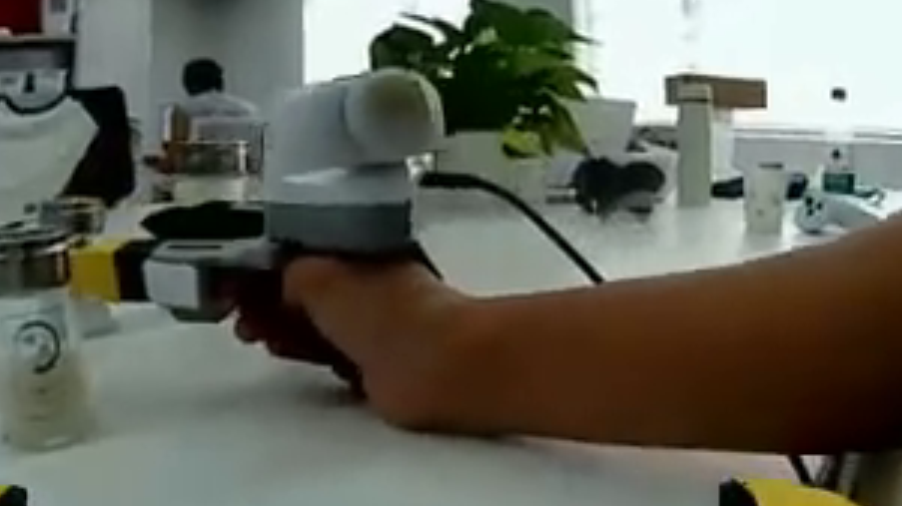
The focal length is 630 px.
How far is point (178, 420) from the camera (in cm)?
25.9
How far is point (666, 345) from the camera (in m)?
0.190
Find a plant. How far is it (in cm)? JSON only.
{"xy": [501, 70], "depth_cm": 95.4}
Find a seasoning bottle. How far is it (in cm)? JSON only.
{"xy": [22, 303], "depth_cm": 21.4}
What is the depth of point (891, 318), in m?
0.148
